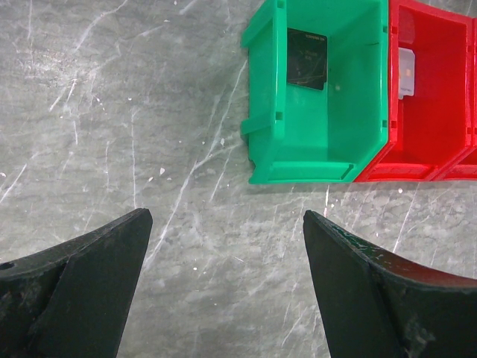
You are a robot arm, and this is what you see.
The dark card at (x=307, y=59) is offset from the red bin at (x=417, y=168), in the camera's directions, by 13.1 cm to the left, 12.2 cm up and 1.0 cm back.
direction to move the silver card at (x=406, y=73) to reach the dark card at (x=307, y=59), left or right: left
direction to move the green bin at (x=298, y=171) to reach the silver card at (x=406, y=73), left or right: right
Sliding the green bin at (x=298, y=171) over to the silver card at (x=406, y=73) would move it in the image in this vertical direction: up.
